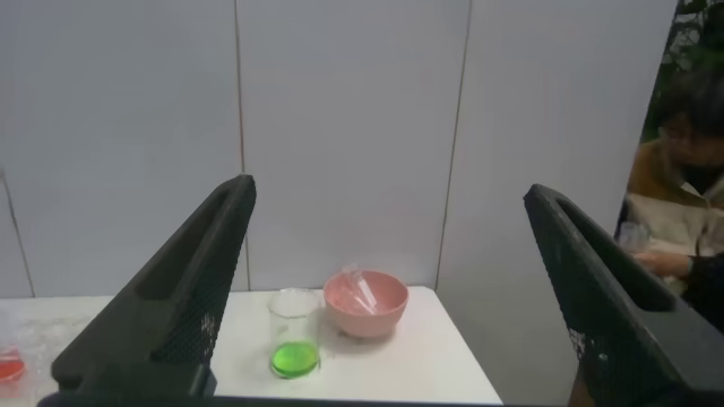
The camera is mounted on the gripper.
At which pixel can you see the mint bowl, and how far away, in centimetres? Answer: can't see any mint bowl
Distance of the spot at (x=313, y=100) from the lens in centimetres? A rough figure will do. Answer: about 65 cm
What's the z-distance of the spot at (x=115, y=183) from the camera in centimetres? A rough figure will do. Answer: about 65 cm
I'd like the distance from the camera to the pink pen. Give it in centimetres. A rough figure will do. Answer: pink pen not visible
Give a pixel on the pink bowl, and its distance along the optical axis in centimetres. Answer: (x=367, y=304), 69 cm
